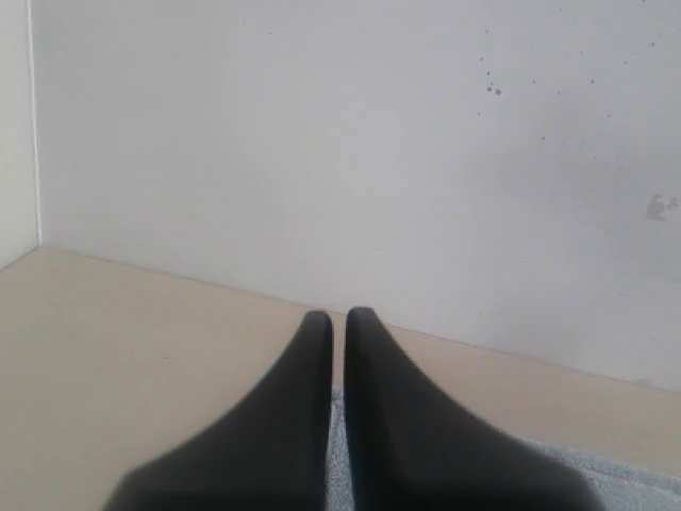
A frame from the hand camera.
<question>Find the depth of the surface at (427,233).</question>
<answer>0.65 m.</answer>
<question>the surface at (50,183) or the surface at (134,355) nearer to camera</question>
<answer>The surface at (134,355).</answer>
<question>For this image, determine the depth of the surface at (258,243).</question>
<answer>0.69 m.</answer>
